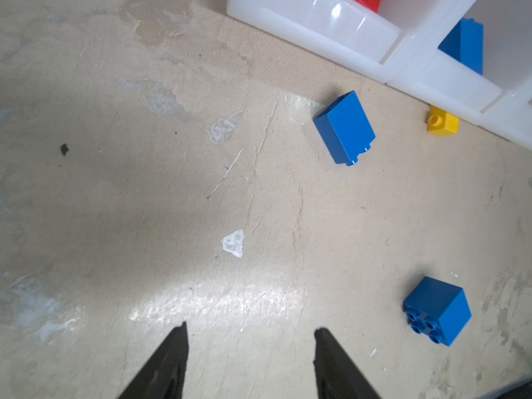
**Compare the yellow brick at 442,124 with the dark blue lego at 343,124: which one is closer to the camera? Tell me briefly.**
The dark blue lego, I think.

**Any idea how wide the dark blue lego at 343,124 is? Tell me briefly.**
That'd be about 36 millimeters.

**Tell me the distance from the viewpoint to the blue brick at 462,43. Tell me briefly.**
Roughly 193 millimeters from the viewpoint.

